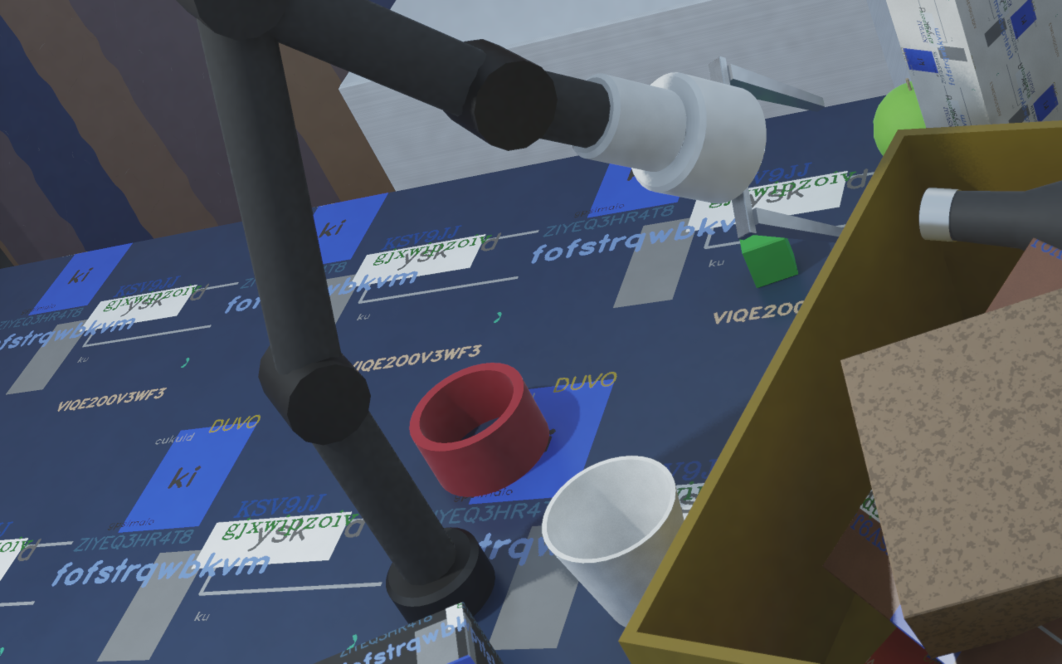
Question: Is pixel (757,191) in front of the cup located at (613,524), as seen from the camera?
Answer: No

Question: Depth comparison between the block located at (768,259) and pixel (799,514): which is farther?
Answer: The block located at (768,259)

Question: How far is pixel (234,290) from me, looking through this camera?
Answer: 153cm

Question: Estimate depth: pixel (79,103).
Answer: 312cm

